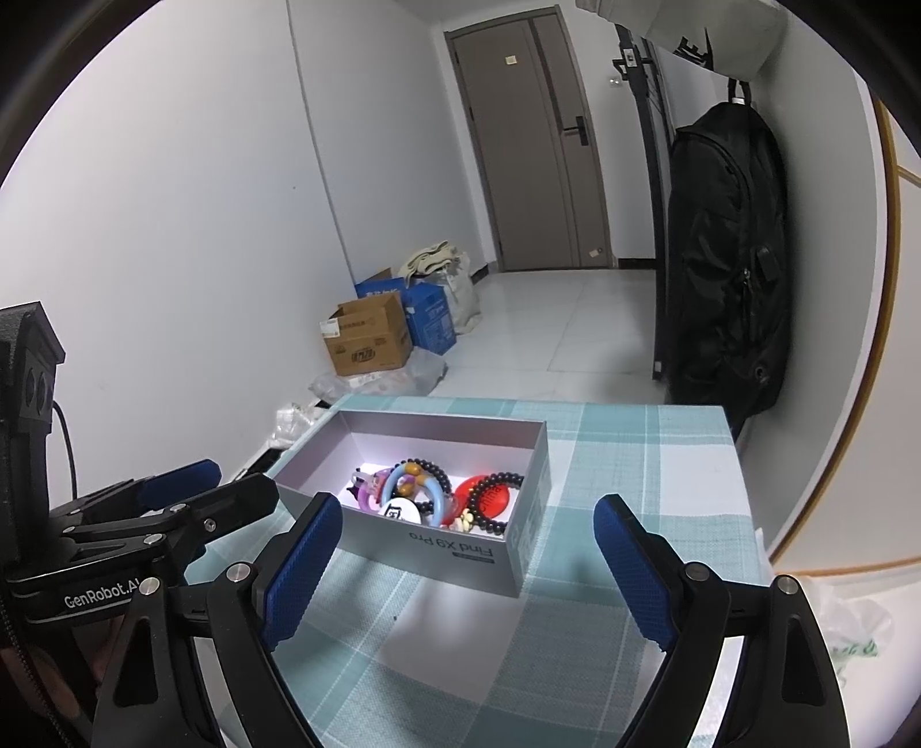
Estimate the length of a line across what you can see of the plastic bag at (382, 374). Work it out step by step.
Actual size ≈ 48.0 cm
Opposite edges: (315, 380), (445, 369)
Size in pixels = sqrt((445 - 315)^2 + (380 - 369)^2) = 130 px
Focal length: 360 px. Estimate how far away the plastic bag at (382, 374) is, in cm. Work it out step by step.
Depth = focal length * actual size / size in pixels = 360 * 48.0 / 130 = 132.9 cm
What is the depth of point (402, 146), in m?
1.486
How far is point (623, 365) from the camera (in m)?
1.163
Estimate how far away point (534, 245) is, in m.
2.332
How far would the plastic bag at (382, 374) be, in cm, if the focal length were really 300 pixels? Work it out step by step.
Depth = focal length * actual size / size in pixels = 300 * 48.0 / 130 = 110.8 cm
